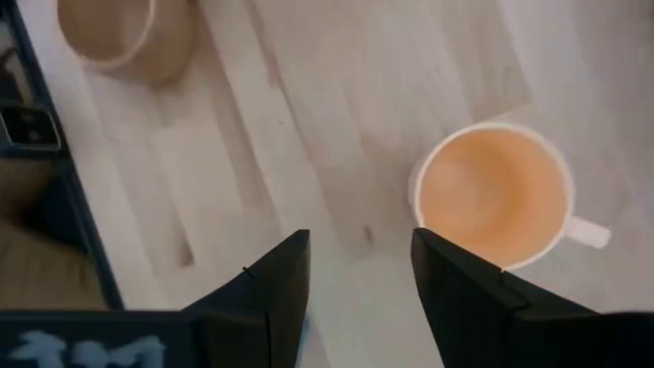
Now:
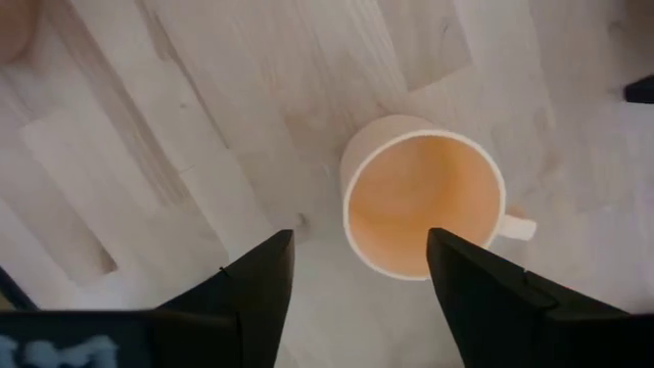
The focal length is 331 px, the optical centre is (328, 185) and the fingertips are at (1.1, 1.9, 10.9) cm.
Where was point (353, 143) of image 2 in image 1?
[419, 160]
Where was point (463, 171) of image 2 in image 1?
[529, 175]
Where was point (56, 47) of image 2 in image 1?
[199, 80]
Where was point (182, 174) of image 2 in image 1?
[267, 178]
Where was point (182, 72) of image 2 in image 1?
[284, 97]
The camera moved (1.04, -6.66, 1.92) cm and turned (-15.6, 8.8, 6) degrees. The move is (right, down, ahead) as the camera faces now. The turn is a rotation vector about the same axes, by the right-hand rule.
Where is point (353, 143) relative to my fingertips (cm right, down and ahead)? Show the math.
In image 1: (419, 160)
Lens distortion: small
Without the rotation = (419, 160) rotated by (15.6, -8.8, -6) degrees = (362, 60)
Shift in y = 60 - 143 = -83 px
Pixels from centre = 60 - 185 = -125 px
Depth = (focal length * move down - pixels from centre * move ahead) / shift = (331 * (-6.66) - (-125) * 1.92) / (-83) = (-2204.46 - (-240)) / (-83) = -1964.46 / (-83) = 23.7 cm
Right of the camera = (x - centre x) * depth / focal length = (353 - 328) * 23.7 / 331 = 1.8 cm
Down from the camera = (y - centre y) * depth / focal length = (143 - 185) * 23.7 / 331 = -3.0 cm
Offset = (right, down, depth) - fingertips = (1.8, -3.0, 23.7) - (1.1, 1.9, 10.9) = (0.7, -4.9, 12.8) cm
Between the fingers? no
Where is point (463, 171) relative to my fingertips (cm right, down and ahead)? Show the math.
In image 1: (529, 175)
Lens distortion: small
Without the rotation = (529, 175) rotated by (15.6, -8.8, -6) degrees = (467, 68)
Shift in y = 68 - 171 = -103 px
Pixels from centre = 68 - 185 = -117 px
Depth = (focal length * move down - pixels from centre * move ahead) / shift = (331 * (-6.66) - (-117) * 1.92) / (-103) = (-2204.46 - (-224.64)) / (-103) = -1979.82 / (-103) = 19.2 cm
Right of the camera = (x - centre x) * depth / focal length = (463 - 328) * 19.2 / 331 = 7.8 cm
Down from the camera = (y - centre y) * depth / focal length = (171 - 185) * 19.2 / 331 = -0.8 cm
Offset = (right, down, depth) - fingertips = (7.8, -0.8, 19.2) - (1.1, 1.9, 10.9) = (6.7, -2.7, 8.3) cm
Between the fingers? no
